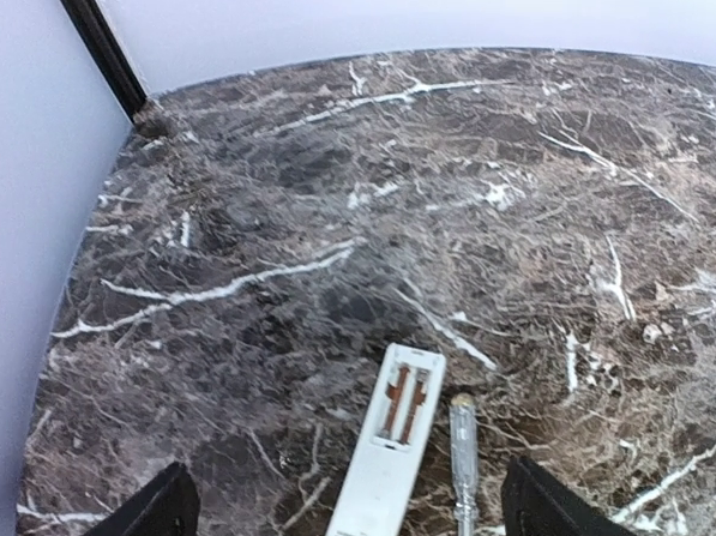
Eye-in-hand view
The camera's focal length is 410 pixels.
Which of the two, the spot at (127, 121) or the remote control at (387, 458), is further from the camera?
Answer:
the spot at (127, 121)
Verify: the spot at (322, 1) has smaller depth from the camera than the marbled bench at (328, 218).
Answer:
no
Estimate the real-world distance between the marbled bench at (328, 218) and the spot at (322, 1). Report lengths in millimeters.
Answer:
roughly 293 mm
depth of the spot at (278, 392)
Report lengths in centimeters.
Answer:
roughly 25 cm
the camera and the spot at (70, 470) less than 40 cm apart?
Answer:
yes
